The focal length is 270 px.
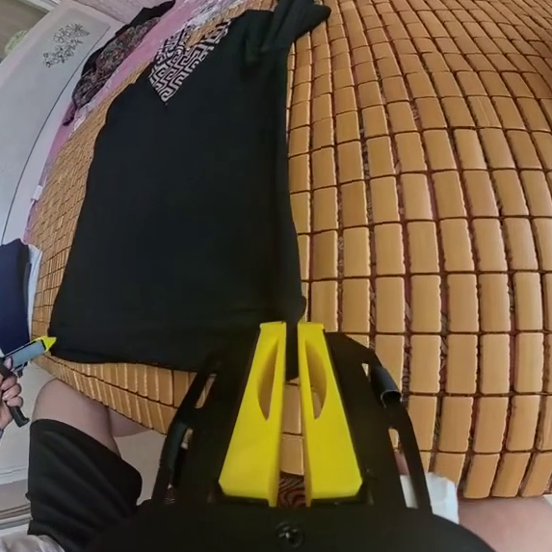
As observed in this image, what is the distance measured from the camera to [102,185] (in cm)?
39.5

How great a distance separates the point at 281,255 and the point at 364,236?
62 mm

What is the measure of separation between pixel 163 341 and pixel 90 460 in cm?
30.2

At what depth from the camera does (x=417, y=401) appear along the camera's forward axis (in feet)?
0.47

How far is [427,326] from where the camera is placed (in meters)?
0.15

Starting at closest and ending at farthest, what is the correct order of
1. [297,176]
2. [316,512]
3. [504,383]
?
[316,512], [504,383], [297,176]

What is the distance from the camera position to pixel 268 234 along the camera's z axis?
0.22 m

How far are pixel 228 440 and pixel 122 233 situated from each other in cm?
34.1

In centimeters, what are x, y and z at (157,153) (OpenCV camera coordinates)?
(-15.9, -16.8, 33.4)

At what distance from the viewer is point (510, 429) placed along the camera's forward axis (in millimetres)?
109

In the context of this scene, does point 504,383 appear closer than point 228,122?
Yes

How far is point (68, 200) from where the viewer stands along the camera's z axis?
55.9 centimetres

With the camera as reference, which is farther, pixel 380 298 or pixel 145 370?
pixel 145 370

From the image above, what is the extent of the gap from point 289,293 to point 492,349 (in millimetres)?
142

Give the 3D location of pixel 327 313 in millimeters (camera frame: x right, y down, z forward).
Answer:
(36, 26, 187)

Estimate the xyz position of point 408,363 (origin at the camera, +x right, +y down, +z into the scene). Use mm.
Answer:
(85, 53, 152)

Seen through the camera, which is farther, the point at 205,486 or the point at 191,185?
the point at 191,185

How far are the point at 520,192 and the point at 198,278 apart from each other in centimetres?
27.0

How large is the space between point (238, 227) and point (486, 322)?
8.11 inches

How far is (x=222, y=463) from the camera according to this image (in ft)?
0.19

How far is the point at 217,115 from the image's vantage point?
297 mm

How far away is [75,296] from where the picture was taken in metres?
0.36

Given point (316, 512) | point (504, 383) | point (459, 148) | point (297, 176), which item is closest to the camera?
point (316, 512)
